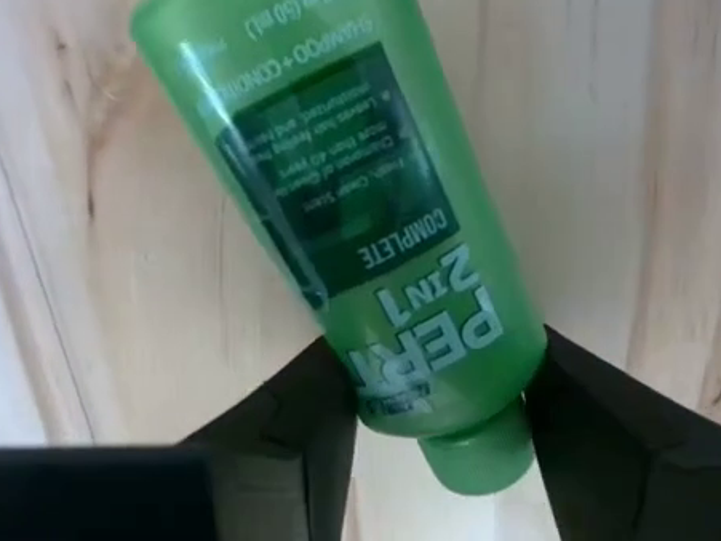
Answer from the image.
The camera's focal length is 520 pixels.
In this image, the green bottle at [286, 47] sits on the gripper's left.
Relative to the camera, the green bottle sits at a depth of six centimetres.
